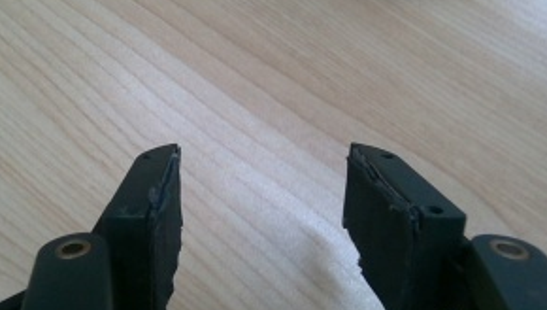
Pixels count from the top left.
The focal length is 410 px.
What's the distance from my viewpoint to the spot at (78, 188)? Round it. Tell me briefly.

Roughly 0.15 m.

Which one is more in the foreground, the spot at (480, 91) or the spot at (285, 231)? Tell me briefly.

The spot at (285, 231) is nearer the lens.

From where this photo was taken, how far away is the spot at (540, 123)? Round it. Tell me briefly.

About 0.16 m.

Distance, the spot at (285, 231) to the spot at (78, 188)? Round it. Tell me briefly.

I get 0.08 m.

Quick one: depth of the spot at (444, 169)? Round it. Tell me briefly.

Somewhere near 0.15 m.

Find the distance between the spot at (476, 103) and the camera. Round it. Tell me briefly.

The camera is 0.17 m from the spot at (476, 103).

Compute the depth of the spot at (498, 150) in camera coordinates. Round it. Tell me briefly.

Close to 0.16 m.

